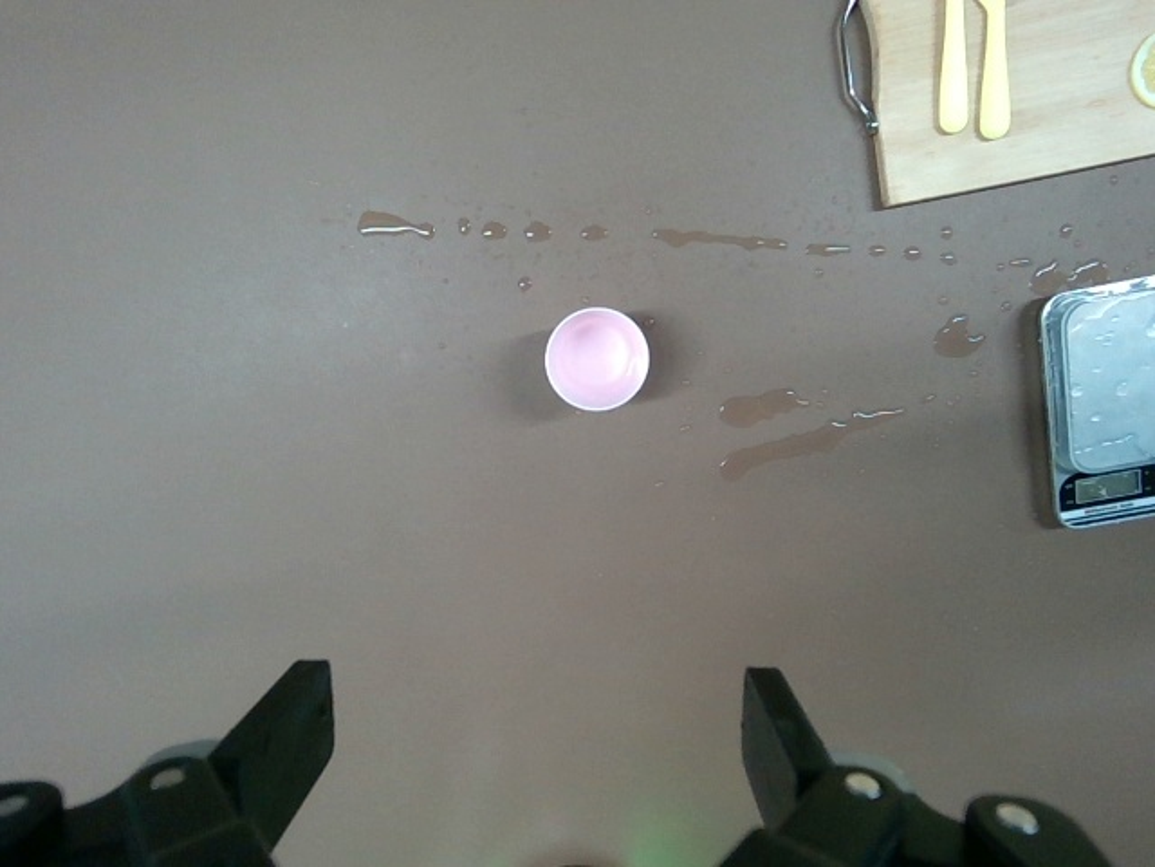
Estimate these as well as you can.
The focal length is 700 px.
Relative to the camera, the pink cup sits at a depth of 0.56 meters.
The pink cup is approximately 0.08 meters in width.
